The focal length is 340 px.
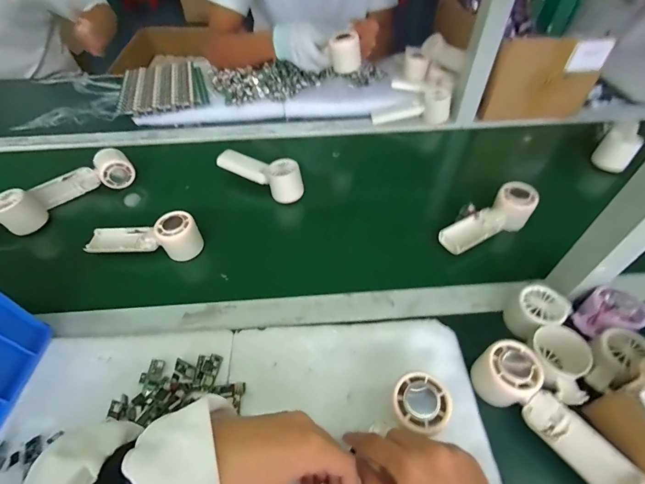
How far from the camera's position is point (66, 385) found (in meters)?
0.383

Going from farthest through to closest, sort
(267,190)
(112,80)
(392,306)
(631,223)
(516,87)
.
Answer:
(112,80) → (516,87) → (267,190) → (392,306) → (631,223)

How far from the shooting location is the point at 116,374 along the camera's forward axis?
395 mm

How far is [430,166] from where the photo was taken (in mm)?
788

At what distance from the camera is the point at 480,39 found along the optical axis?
60.1 centimetres

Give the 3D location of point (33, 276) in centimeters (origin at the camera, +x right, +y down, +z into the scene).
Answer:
(-49.0, 5.9, 57.6)

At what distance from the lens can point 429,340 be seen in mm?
411

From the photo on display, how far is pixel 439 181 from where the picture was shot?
0.796 metres

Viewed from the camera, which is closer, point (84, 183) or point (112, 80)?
point (84, 183)

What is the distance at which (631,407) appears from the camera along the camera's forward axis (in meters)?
0.309

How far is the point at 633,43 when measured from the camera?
2.993ft

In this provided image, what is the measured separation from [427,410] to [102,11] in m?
1.407

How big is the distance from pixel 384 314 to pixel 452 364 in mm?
99

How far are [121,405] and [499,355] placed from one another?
0.394 metres

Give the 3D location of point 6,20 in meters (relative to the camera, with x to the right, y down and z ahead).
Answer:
(-0.915, -0.639, 0.985)

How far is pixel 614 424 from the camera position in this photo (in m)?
0.324

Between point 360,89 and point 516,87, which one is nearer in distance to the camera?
point 516,87

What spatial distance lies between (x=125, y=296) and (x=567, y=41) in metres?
0.885

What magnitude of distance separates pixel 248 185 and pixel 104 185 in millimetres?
256

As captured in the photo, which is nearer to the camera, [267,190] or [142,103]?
[267,190]

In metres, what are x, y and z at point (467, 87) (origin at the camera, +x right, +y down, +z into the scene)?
(0.286, -0.305, 0.669)

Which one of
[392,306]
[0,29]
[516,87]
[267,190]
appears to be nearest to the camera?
[392,306]

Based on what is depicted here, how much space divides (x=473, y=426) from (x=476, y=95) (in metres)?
0.604
